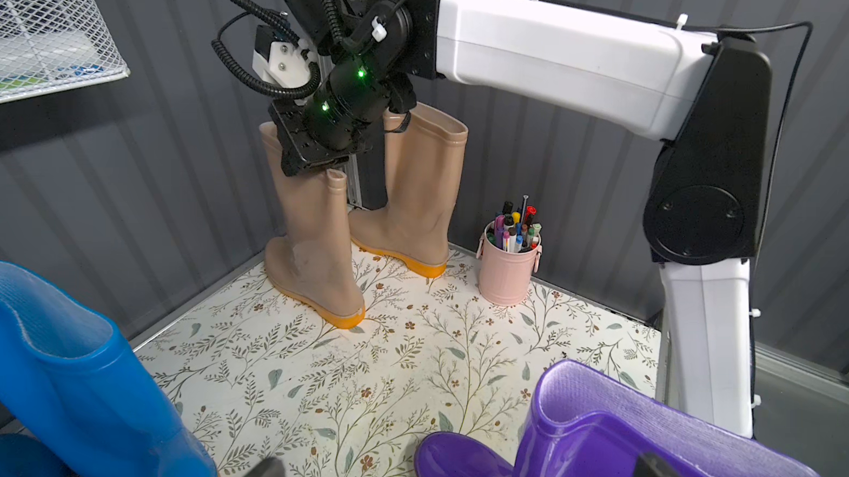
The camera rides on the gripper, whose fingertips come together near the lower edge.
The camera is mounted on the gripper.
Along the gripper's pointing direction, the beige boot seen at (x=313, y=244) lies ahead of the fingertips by 0.383m.
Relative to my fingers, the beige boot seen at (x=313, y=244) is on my left.
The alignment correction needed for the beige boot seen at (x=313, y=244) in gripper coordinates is 0.190m to the left and 0.108m down.
